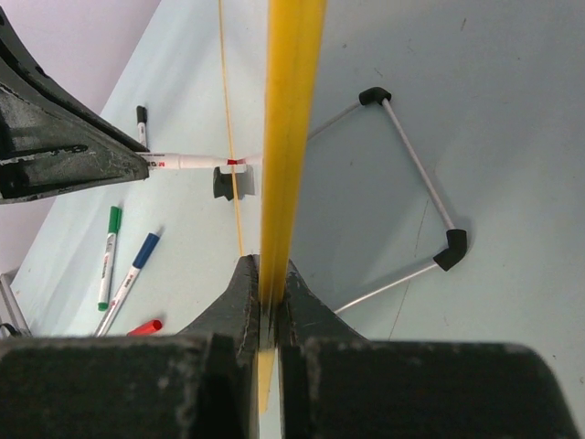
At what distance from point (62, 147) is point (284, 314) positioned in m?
0.187

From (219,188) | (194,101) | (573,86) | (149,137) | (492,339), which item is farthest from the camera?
(149,137)

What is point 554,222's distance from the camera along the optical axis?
0.672 feet

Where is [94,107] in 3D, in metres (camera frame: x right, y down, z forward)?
(-0.389, -0.220, 0.751)

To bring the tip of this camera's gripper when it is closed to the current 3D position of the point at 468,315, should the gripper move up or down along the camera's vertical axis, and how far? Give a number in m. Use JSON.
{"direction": "down", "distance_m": 0.033}

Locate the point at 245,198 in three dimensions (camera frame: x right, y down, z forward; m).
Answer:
(-0.044, -0.019, 0.360)

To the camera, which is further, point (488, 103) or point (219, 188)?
point (219, 188)

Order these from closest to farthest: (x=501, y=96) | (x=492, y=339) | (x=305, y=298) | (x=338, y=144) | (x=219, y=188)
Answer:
(x=305, y=298), (x=492, y=339), (x=501, y=96), (x=338, y=144), (x=219, y=188)

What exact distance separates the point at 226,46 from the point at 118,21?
0.383m

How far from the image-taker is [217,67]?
49.0cm

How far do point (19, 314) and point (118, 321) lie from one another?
30.4 cm

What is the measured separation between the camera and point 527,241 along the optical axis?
0.686 feet

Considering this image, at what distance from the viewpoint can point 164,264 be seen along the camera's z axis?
404 millimetres

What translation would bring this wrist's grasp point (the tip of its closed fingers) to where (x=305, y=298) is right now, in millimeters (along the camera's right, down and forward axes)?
(11, 2, -48)

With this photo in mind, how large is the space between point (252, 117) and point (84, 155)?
0.210 metres

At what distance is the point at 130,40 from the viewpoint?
2.496 ft

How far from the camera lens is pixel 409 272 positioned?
24.1 cm

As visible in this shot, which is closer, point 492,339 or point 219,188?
point 492,339

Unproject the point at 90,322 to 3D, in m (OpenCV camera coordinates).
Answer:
(-0.242, 0.123, 0.455)

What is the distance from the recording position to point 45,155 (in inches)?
8.27

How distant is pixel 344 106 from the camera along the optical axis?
32.6cm

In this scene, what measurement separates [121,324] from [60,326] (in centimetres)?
14.7

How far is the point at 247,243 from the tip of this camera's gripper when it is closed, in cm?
19.1

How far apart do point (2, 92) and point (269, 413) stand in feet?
0.685

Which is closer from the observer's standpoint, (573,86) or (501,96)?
(573,86)

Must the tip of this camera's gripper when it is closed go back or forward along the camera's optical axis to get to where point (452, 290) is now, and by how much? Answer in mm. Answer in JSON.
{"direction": "forward", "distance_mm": 74}

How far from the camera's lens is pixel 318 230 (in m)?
0.295
